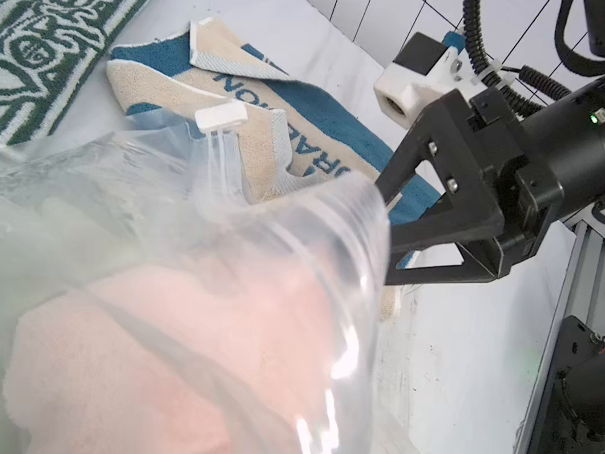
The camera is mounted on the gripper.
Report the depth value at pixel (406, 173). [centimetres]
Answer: 19.1 centimetres
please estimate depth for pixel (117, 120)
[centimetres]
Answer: 36.0 centimetres
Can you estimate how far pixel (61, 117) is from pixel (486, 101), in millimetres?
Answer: 321 millimetres
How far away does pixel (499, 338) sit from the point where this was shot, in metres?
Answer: 0.380 metres
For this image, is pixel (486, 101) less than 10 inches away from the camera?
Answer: yes
